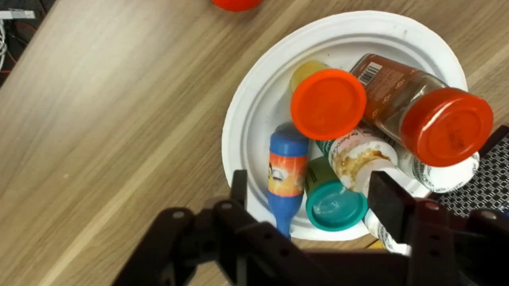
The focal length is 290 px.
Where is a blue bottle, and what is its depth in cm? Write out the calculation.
Pixel: (287, 170)
Opposite edges: (268, 178), (304, 181)
Apparent size = √((304 - 268)² + (181 - 178)²) = 36 px
Real size ≈ 3.0 cm
Depth = focal length × real size / apparent size = 290 × 3.0 / 36 = 24.2 cm
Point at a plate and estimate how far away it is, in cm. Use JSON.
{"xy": [235, 130], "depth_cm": 24.1}
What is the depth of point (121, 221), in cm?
29.3
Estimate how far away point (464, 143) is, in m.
0.16
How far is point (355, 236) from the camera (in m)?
0.31
